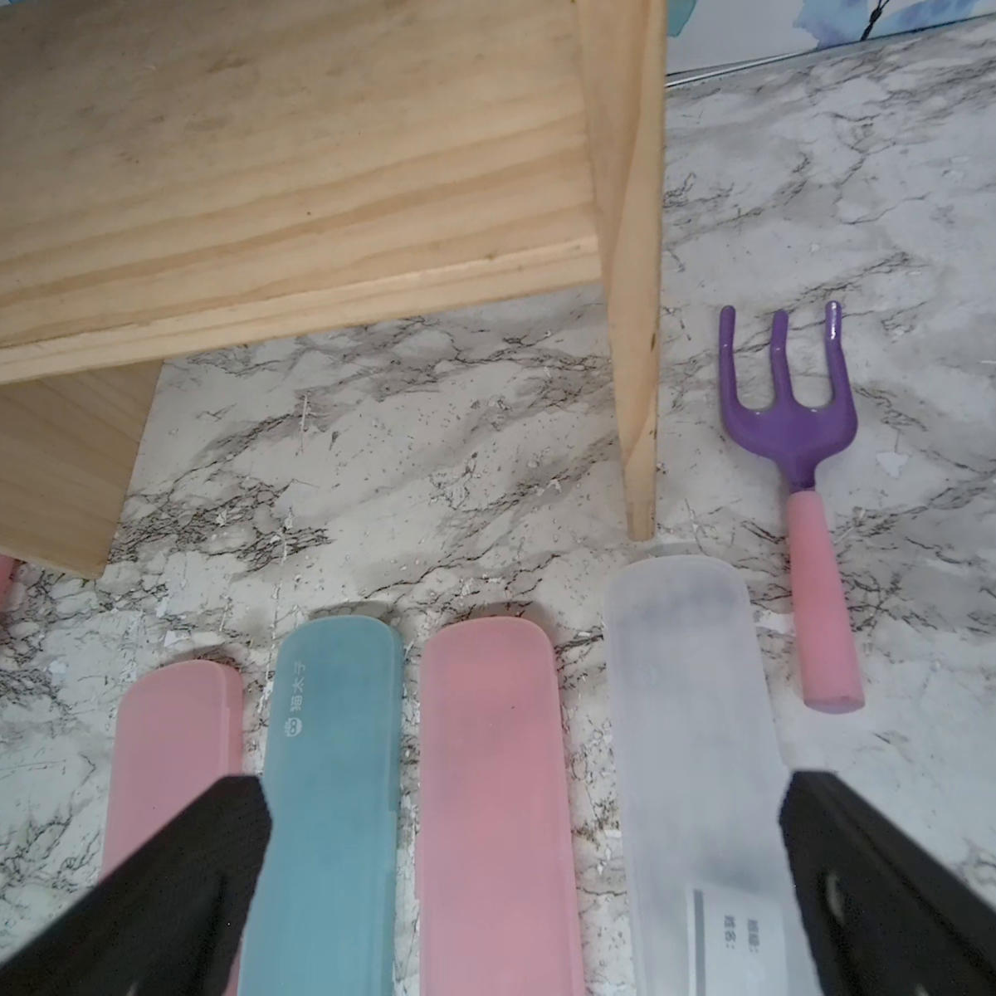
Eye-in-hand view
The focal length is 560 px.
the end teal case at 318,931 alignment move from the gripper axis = 0.101m to the left, then 0.218m down
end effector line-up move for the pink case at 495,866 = 0.012m to the left, then 0.185m down
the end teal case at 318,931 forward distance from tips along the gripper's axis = 0.095m
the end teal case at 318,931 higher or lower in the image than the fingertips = lower
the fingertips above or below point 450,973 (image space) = above
